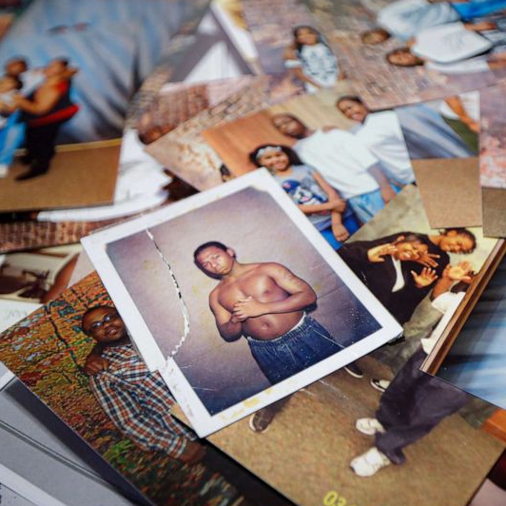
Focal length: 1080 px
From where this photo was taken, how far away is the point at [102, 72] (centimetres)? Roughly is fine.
~54 cm.

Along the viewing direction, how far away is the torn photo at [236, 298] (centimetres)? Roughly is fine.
~44 cm.

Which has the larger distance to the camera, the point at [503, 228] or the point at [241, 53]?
The point at [241, 53].

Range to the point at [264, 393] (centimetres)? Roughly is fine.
~42 cm.

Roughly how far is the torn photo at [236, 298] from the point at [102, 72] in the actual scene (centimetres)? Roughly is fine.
~17 cm.

